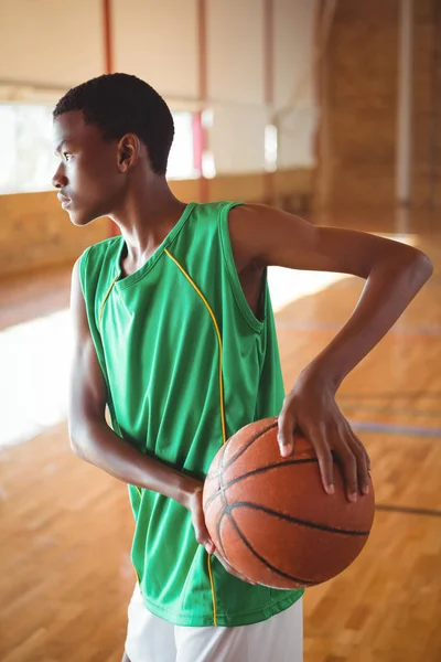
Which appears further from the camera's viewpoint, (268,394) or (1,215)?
(1,215)

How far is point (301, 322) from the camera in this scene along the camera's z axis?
24.0 ft

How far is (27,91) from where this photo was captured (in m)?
10.1

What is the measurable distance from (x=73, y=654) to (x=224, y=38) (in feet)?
43.9

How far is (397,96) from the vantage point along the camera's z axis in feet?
63.6

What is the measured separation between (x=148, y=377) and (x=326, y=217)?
15035 millimetres

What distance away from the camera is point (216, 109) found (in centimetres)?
1463

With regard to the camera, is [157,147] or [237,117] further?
[237,117]

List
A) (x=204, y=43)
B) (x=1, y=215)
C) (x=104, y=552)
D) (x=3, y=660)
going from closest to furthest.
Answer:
(x=3, y=660), (x=104, y=552), (x=1, y=215), (x=204, y=43)

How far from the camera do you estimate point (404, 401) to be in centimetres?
514

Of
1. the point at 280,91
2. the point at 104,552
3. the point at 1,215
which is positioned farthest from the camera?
the point at 280,91

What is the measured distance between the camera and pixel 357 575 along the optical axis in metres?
3.11

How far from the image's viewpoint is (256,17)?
15.6 meters

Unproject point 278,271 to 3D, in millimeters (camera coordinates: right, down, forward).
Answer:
(705, -718, 10719)

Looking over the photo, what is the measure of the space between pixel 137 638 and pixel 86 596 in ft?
4.62

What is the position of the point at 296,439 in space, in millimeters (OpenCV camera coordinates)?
(110, 158, 1282)

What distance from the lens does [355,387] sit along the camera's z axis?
213 inches

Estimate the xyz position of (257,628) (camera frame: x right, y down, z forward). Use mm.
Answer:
(63, 508, 1504)

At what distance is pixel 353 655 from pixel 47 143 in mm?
9330

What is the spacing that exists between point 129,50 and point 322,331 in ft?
22.0

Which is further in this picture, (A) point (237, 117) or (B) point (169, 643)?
(A) point (237, 117)

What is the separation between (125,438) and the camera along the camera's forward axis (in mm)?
1615

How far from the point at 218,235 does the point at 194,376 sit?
0.79 ft
